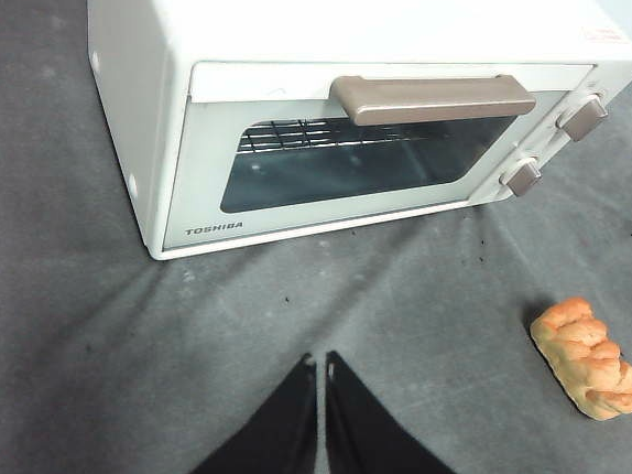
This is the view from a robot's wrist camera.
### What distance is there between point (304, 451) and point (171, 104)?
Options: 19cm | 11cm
19cm

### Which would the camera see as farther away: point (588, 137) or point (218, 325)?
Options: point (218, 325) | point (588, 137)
point (588, 137)

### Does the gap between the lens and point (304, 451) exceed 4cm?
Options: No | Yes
Yes

